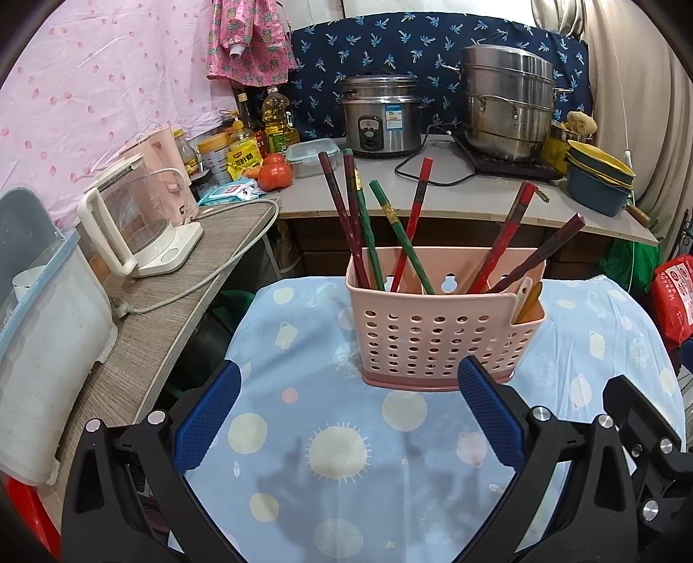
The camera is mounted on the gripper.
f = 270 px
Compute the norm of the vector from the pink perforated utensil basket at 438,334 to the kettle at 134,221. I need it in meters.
0.550 meters
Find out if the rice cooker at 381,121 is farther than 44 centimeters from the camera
yep
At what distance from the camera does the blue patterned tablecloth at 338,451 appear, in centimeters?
23.5 centimeters
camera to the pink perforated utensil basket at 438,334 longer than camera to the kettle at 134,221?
nope
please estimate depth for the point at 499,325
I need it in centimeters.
19.7 centimeters
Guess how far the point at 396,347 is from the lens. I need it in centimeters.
24.0 centimeters
